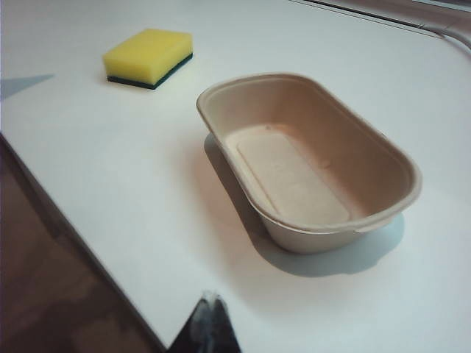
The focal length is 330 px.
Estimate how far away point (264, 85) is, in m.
0.313
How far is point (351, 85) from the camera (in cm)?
39.3
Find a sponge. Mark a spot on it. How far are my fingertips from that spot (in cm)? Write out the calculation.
Where the fingertips would meet: pixel (208, 305), depth ≈ 9.6 cm
Sponge: pixel (143, 62), depth ≈ 38.3 cm
Forward = object depth − fingertip depth = 38.3 − 9.6 = 28.7 cm
Right of the fingertips ≈ -10.1 cm
Down from the fingertips ≈ -16.7 cm
Distance = √(forward² + right² + down²) = √(28.7² + (-10.1)² + (-16.7)²) = 34.7 cm
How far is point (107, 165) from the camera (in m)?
0.296
